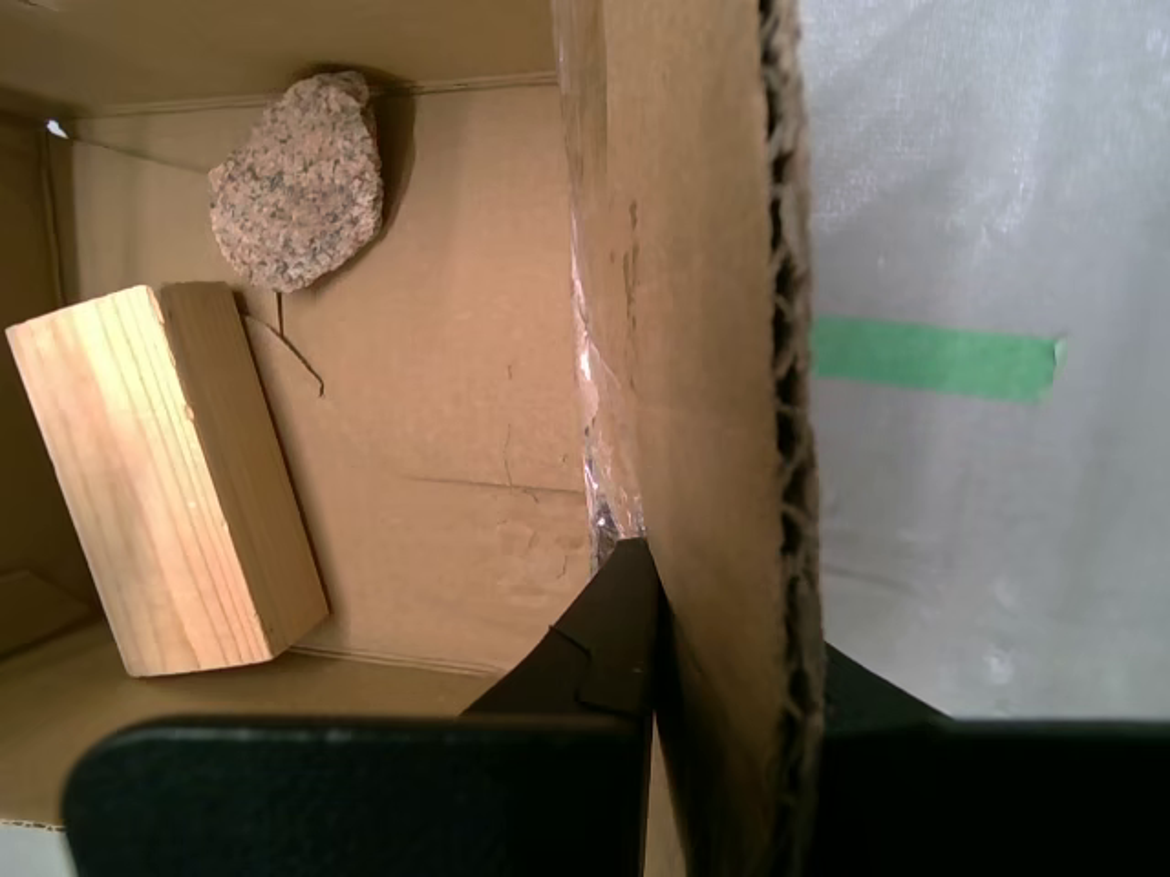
- Using screen coordinates where y increases downward, is the dy needed to move a cursor from the wooden block at pixel column 167, row 475 to the rock at pixel column 297, row 178 negative or positive?
- Negative
- Which side border of the image, left or right, has more space between it and the wooden block at pixel column 167, row 475?
- Right
- Which way does the wooden block at pixel column 167, row 475 travel if it's shoved inward, toward the photo's middle, right or left?
- Right
- If you had to point to where the rock at pixel column 297, row 178 is, would you point right or left of centre?
- Left
